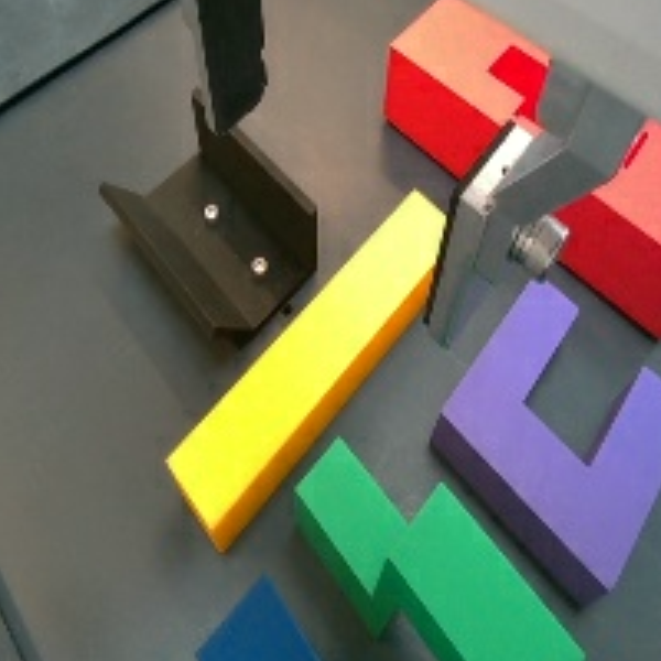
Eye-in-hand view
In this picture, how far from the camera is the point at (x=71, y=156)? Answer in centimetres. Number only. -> 39.0
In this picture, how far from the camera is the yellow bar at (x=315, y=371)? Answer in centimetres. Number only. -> 28.1
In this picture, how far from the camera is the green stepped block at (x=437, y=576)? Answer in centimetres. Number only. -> 18.1
